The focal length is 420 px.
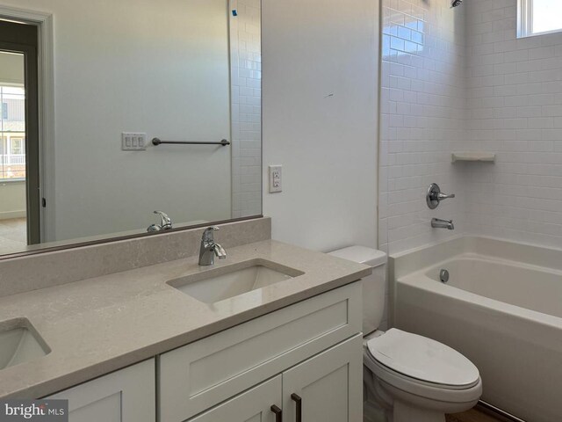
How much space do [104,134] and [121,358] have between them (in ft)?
2.68

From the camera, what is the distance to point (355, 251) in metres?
2.07

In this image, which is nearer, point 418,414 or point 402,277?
point 418,414

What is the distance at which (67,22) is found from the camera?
1281 mm

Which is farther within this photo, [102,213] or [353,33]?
[353,33]

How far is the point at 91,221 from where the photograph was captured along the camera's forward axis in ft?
4.46

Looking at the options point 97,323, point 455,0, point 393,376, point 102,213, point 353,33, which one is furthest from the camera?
point 455,0

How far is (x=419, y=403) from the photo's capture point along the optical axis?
1607 millimetres

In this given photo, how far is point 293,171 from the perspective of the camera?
189 centimetres

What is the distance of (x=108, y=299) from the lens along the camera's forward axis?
1.11 meters

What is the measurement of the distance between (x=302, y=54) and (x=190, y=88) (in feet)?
1.83

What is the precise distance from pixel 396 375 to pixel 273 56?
137 cm

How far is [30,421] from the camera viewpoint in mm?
733

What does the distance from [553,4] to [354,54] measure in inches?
60.7

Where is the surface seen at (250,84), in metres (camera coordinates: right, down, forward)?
(-0.12, -0.51, 1.70)

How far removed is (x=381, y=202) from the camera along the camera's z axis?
232 centimetres

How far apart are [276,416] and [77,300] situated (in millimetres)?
604

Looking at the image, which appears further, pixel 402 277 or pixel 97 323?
pixel 402 277

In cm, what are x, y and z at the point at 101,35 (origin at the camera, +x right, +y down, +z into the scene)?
(-57, -56, 135)

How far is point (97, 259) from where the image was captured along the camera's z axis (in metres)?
1.31

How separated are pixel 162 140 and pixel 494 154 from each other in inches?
89.4

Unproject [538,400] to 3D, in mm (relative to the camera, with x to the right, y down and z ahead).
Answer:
(1149, 844, 1878)

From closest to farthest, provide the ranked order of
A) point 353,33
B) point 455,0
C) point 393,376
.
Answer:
point 393,376 < point 353,33 < point 455,0
